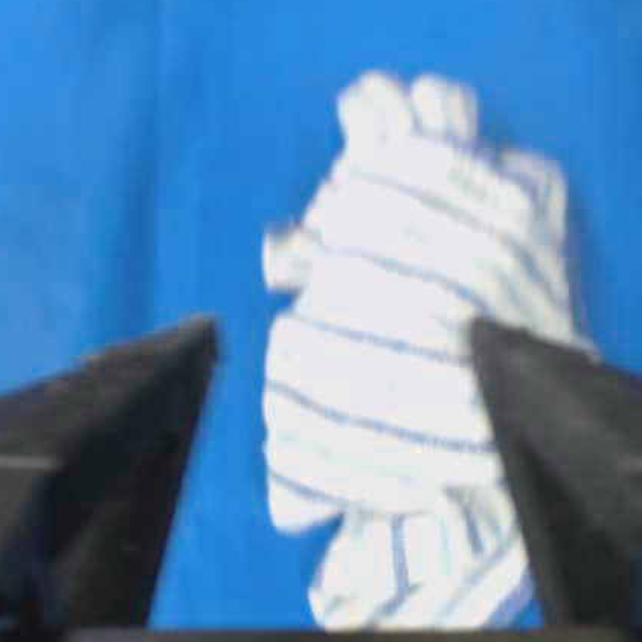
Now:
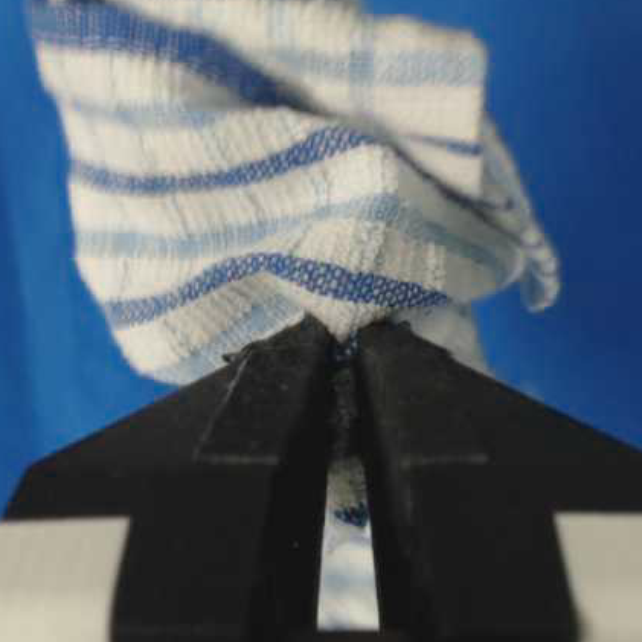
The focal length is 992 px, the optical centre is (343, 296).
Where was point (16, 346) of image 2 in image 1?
[145, 298]
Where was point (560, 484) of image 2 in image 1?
on the gripper
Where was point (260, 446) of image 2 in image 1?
on the gripper
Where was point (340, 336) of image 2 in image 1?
moved
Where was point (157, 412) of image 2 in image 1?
on the gripper
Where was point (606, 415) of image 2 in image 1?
out of view
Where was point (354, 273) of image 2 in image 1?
out of view
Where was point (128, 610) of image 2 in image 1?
on the gripper
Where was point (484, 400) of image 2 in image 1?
on the gripper
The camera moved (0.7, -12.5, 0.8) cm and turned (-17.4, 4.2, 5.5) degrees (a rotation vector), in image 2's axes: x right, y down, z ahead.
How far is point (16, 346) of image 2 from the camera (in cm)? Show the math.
In image 1: (145, 298)
Lens distortion: small
Corrected for the turn = (145, 298) rotated by (17.4, -4.2, -5.5) degrees = (43, 9)
Parallax in y = 9 − 346 = -337 px
Pixels from centre = 9 − 296 = -287 px
Depth = (focal length × move down − pixels from centre × move ahead) / parallax = (992 × (-12.5) − (-287) × 0.8) / (-337) = (-12400 − (-229.6)) / (-337) = -12170.4 / (-337) = 36.1 cm
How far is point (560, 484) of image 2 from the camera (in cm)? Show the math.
In image 1: it moves with the camera, so can't triangulate
Estimated depth ≈ 8.4 cm
